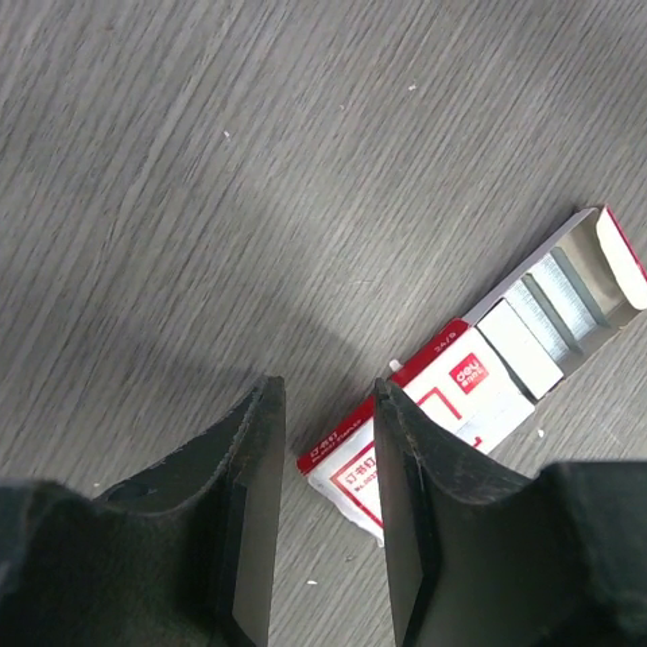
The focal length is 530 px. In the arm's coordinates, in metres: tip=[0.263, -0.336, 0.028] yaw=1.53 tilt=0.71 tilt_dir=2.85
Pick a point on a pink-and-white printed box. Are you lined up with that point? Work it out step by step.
Pink-and-white printed box: at (480, 376)
Where the gripper would land if lowered vertically: (318, 377)
Offset right in the picture ~ 0.049 m
Offset up in the picture ~ 0.000 m
Picture right, in the arm's axes = (cos(yaw), sin(yaw)) = (cos(1.53), sin(1.53)) = (0.041, 0.999)
Picture up, in the arm's axes = (-sin(yaw), cos(yaw)) = (-0.999, 0.041)
Move = offset right * picture right + offset up * picture up = 0.049 * (0.041, 0.999) + 0.000 * (-0.999, 0.041) = (0.002, 0.049) m
Target = tip + move = (0.263, -0.336) + (0.002, 0.049) = (0.265, -0.287) m
Length of the move = sqrt(0.002**2 + 0.049**2) = 0.049 m
Lined up (within 0.02 m)? 0.049 >= 0.02, so no
